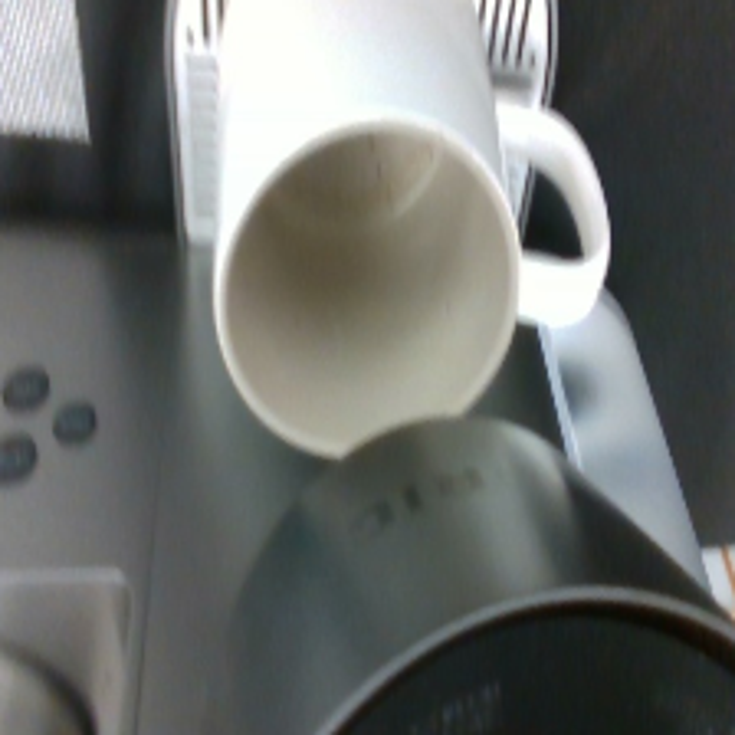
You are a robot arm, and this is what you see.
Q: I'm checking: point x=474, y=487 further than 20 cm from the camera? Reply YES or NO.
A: NO
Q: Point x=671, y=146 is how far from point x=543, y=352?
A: It's about 9.4 cm.
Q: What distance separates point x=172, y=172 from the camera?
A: Looks like 34.5 cm.
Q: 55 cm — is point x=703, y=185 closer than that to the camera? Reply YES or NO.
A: YES
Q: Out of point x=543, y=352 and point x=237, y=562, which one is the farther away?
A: It's point x=543, y=352.
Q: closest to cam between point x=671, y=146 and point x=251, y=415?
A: The closer one is point x=251, y=415.
